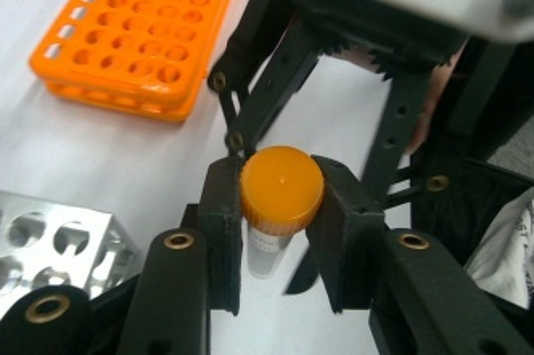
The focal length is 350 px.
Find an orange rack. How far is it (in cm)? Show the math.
Position in the image: (121, 57)
Edge pixels: (59, 13), (211, 48)
Apparent size = √((211 - 59)² + (48 - 13)²) = 156 px
Physical size ≈ 12.7 cm
Distance = focal length × physical size / apparent size = 350 × 12.7 / 156 = 28.5 cm
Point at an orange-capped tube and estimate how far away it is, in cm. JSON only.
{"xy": [282, 177], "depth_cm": 9.1}
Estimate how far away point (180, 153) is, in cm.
28.8
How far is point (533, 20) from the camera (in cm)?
8.7
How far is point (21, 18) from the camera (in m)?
0.345
